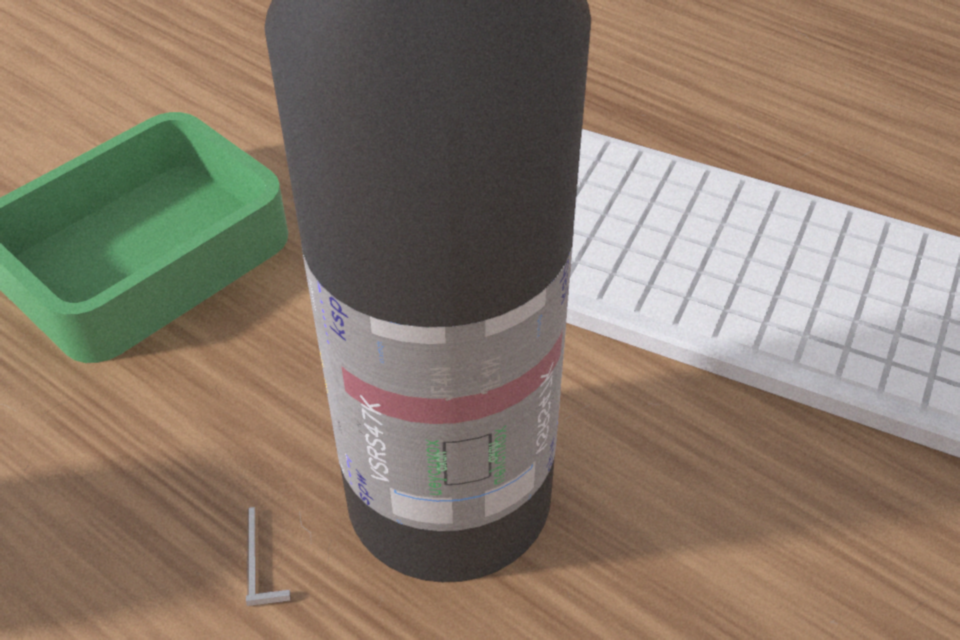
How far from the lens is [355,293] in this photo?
0.320 meters

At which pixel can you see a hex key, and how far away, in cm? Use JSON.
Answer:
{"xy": [254, 568], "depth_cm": 43.7}

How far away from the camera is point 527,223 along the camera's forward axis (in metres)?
0.303

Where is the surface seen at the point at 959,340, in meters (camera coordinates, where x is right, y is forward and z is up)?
(0.221, 0.500, -0.009)

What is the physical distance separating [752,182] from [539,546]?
0.799 ft

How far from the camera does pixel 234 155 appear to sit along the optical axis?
562 mm

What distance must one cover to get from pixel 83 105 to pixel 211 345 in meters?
0.217

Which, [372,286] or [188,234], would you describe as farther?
[188,234]

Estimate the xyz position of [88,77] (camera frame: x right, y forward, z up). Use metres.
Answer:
(-0.240, 0.666, 0.149)

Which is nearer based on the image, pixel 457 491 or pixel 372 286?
pixel 372 286

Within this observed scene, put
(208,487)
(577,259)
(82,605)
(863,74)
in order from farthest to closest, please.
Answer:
(863,74), (577,259), (208,487), (82,605)

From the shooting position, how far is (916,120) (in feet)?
2.086

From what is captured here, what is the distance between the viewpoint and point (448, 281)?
0.307 metres

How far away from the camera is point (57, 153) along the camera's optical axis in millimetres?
618

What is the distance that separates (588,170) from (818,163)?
0.443ft

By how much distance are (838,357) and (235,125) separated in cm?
36.1

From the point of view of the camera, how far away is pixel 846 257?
0.536 meters

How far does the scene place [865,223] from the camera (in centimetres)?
55.2
